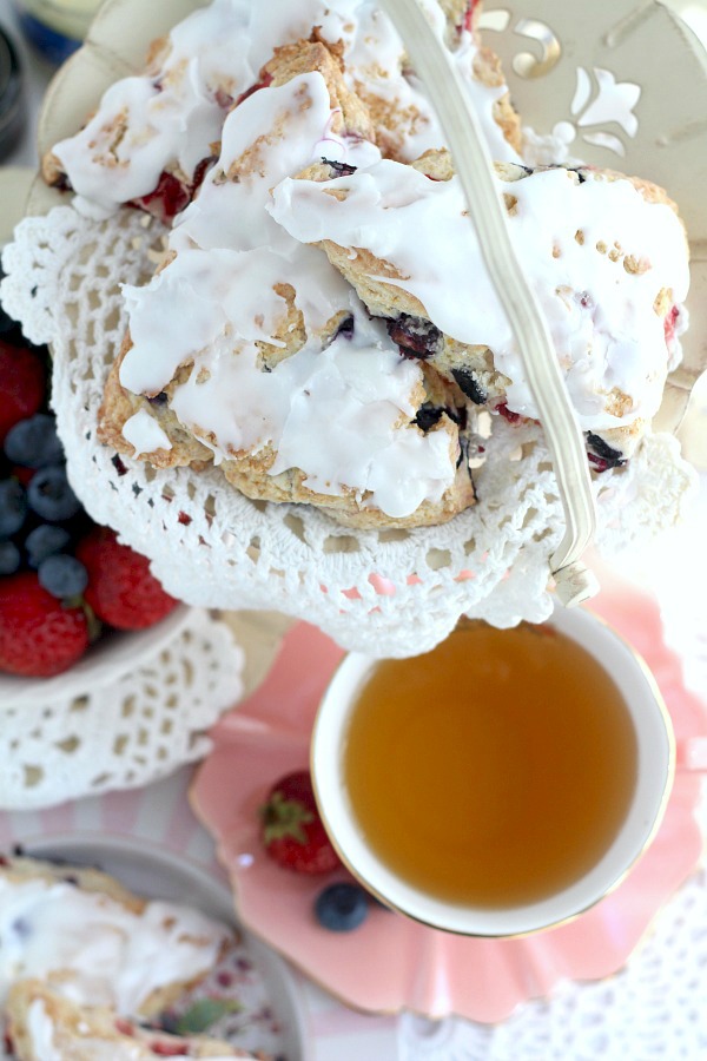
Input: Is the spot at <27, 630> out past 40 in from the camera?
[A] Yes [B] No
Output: B
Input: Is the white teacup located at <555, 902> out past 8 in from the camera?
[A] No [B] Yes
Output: B
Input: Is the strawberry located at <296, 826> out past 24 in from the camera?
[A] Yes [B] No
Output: B
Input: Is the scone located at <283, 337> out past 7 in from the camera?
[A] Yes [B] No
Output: A
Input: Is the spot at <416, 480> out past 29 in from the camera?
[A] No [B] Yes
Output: A
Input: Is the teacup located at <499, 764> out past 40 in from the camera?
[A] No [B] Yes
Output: A
